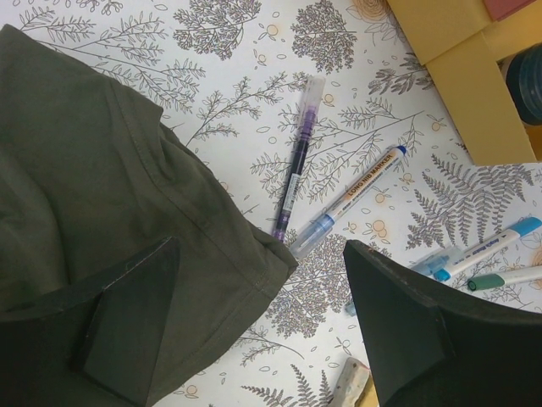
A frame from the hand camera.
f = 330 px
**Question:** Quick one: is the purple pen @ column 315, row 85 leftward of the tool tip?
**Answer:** nope

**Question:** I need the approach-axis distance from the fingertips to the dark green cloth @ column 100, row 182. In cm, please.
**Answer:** approximately 6.7 cm

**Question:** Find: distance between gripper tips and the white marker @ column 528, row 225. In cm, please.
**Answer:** approximately 30.5 cm

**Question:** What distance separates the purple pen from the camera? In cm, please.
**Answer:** approximately 27.3 cm

